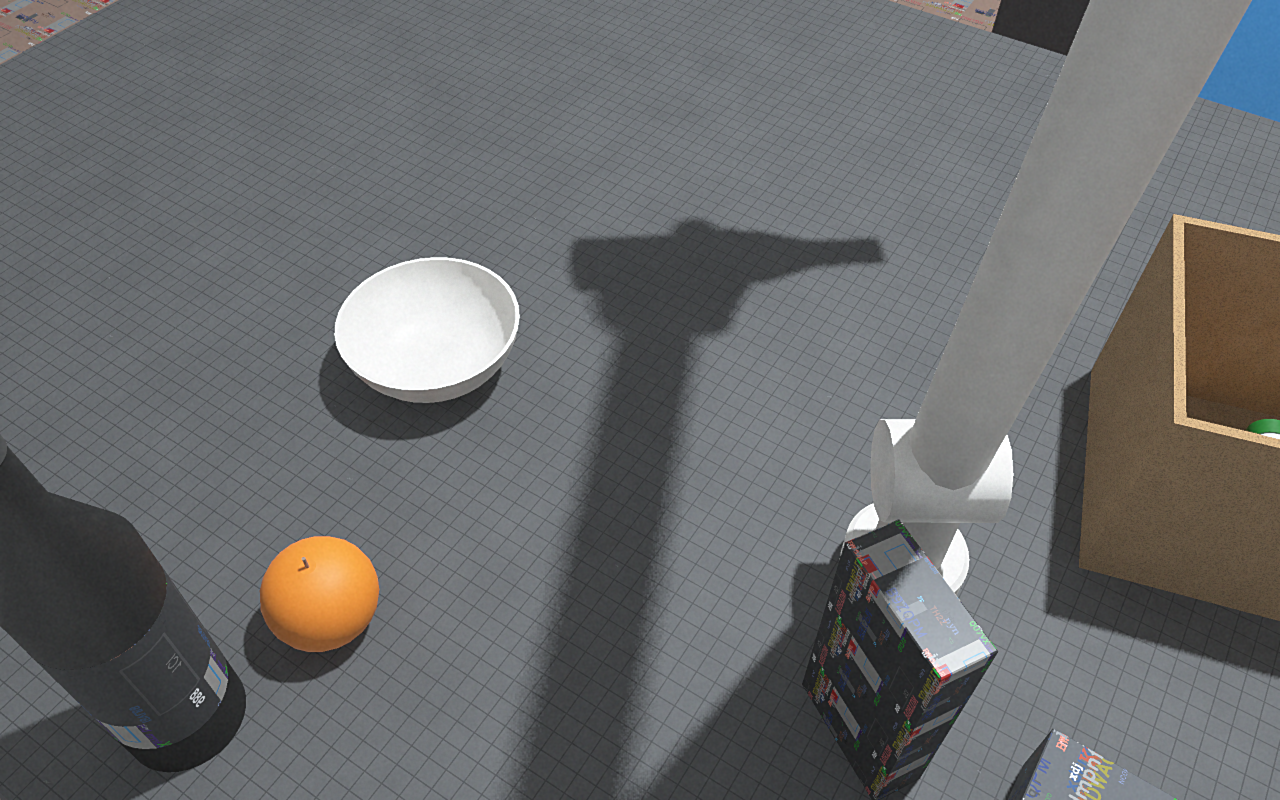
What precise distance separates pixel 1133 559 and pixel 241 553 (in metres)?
0.637

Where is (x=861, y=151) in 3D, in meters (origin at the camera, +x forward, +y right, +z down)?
(1.054, 0.227, -0.255)

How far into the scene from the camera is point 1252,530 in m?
0.662

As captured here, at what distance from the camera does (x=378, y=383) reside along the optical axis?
2.573 ft

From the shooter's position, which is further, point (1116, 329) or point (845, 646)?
point (1116, 329)

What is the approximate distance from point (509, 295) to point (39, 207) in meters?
0.503

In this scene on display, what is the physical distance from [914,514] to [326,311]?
0.545 m

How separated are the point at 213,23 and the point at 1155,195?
105.0 centimetres

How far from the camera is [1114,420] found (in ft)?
2.467

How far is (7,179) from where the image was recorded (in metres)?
1.018

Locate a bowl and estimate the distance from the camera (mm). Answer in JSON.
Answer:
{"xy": [428, 328], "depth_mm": 886}

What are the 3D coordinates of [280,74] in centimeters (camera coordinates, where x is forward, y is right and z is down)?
(113.6, -39.7, -35.9)

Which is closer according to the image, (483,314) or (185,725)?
(185,725)

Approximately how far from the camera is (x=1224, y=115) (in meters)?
1.097

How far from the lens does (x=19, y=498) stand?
46.7cm

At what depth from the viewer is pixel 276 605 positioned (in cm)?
65.7

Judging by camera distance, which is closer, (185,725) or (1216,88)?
(185,725)

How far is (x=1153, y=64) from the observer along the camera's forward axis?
0.363 meters
